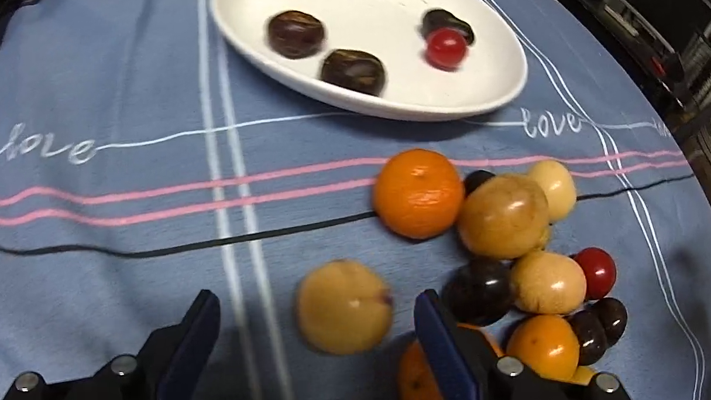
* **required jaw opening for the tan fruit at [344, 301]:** 4 cm
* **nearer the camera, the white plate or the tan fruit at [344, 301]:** the tan fruit
